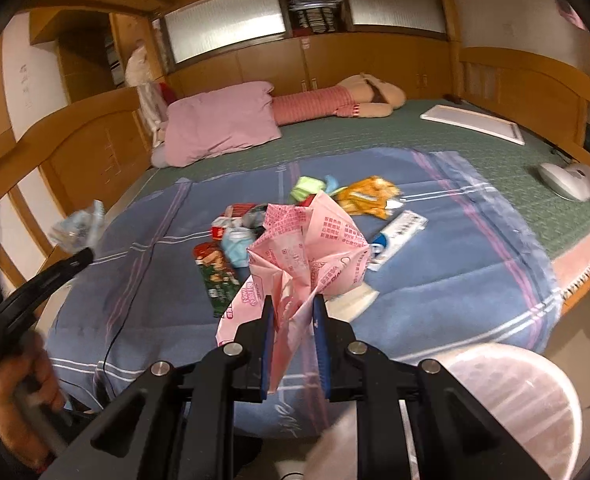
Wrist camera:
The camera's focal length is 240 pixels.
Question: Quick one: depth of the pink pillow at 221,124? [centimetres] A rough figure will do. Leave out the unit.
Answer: 88

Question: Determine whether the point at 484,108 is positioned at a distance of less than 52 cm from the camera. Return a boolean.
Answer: False

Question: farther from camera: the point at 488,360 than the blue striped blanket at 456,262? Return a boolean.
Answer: False

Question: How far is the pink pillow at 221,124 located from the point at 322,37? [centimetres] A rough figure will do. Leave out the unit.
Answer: 87

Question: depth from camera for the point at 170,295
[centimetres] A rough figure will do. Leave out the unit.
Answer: 37

